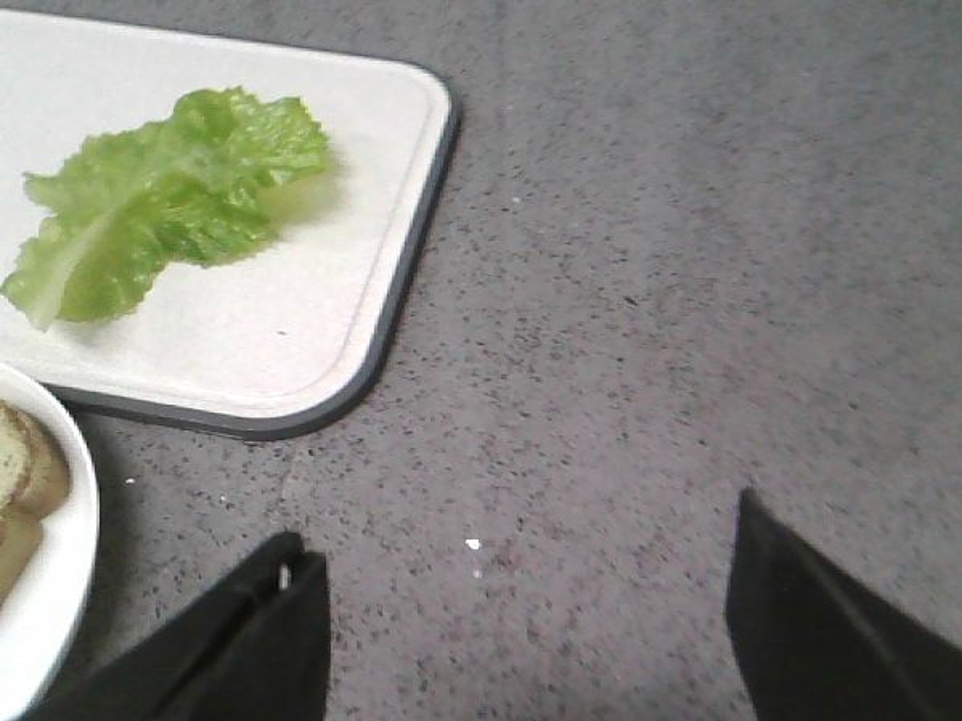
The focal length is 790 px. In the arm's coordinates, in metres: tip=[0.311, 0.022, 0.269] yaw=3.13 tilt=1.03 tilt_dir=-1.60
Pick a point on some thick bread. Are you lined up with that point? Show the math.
Thick bread: at (23, 546)
Going straight down, the gripper lands: below the picture
Error right in the picture ≈ -0.162 m
Error up in the picture ≈ 0.072 m
Picture right, in the arm's axes = (cos(yaw), sin(yaw)) = (cos(3.13), sin(3.13)) = (-1.000, 0.012)
Picture up, in the arm's axes = (-sin(yaw), cos(yaw)) = (-0.012, -1.000)
Move = error right × picture right + error up × picture up = -0.162 × (-1.000, 0.012) + 0.072 × (-0.012, -1.000) = (0.161, -0.074) m
Goal = tip + move = (0.311, 0.022) + (0.161, -0.074) = (0.472, -0.052) m
Distance to move = √(0.161² + (-0.074)²) = 0.177 m
Lined up (within 0.02 m)? 0.177 ≥ 0.02, so no
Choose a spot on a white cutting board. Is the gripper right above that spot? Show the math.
White cutting board: at (259, 346)
Going straight down, the gripper lands: below the picture
Error right in the picture ≈ -0.103 m
Error up in the picture ≈ 0.162 m
Picture right, in the arm's axes = (cos(yaw), sin(yaw)) = (cos(3.13), sin(3.13)) = (-1.000, 0.012)
Picture up, in the arm's axes = (-sin(yaw), cos(yaw)) = (-0.012, -1.000)
Move = error right × picture right + error up × picture up = -0.103 × (-1.000, 0.012) + 0.162 × (-0.012, -1.000) = (0.101, -0.163) m
Goal = tip + move = (0.311, 0.022) + (0.101, -0.163) = (0.412, -0.141) m
Distance to move = √(0.101² + (-0.163)²) = 0.192 m
Lined up (within 0.02 m)? 0.192 ≥ 0.02, so no
